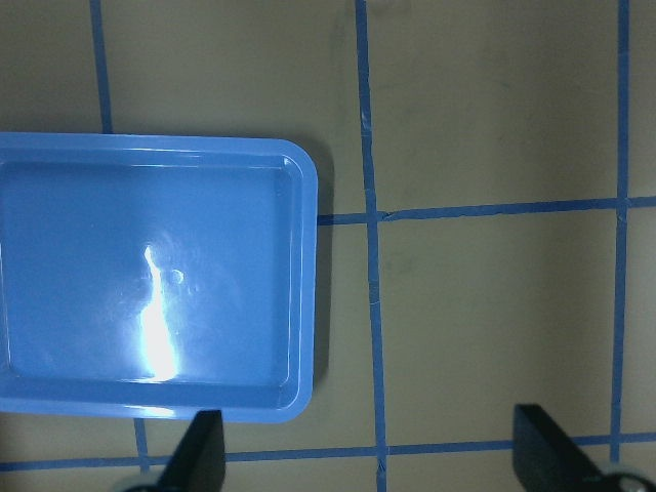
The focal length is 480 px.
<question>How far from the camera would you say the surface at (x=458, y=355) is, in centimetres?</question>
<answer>47.3 cm.</answer>
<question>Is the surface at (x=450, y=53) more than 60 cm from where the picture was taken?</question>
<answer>Nope.</answer>
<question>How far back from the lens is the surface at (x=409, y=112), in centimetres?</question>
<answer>44.3 cm.</answer>
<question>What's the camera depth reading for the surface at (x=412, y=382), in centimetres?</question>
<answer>47.8 cm.</answer>
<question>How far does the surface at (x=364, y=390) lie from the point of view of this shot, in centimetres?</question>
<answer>48.0 cm.</answer>
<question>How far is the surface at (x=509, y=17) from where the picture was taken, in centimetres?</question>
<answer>43.0 cm.</answer>
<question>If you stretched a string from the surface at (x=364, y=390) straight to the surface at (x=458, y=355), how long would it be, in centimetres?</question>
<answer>10.0 cm.</answer>
